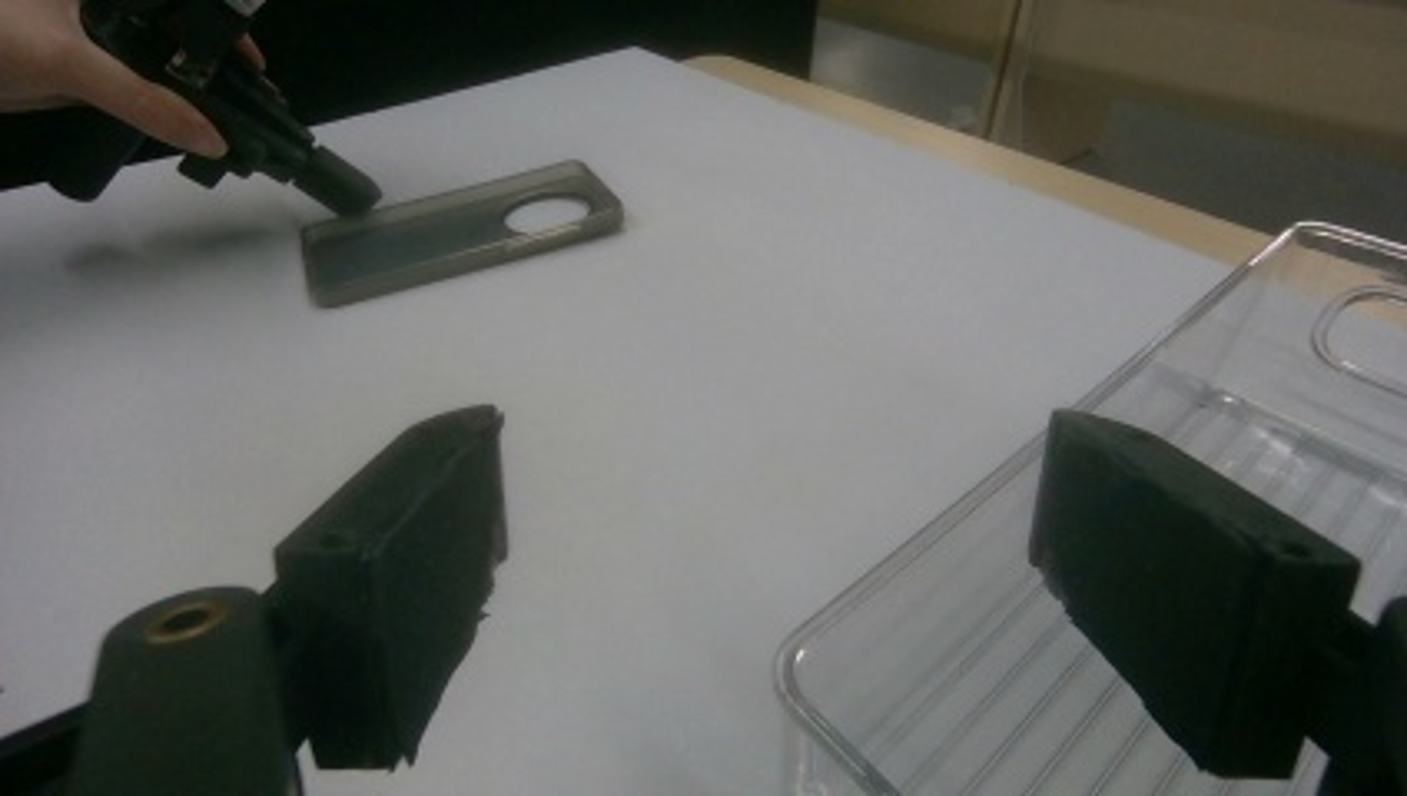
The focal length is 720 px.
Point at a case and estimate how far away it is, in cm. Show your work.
Pixel: (449, 233)
Edges: (307, 270), (616, 193)
Size in the image = sqrt((616 - 307)^2 + (270 - 193)^2) = 318 px
Physical size ≈ 16.8 cm
Depth = focal length * physical size / size in the image = 720 * 16.8 / 318 = 38.0 cm
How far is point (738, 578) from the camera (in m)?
0.229
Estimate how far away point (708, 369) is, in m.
0.308
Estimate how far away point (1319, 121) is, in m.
1.272
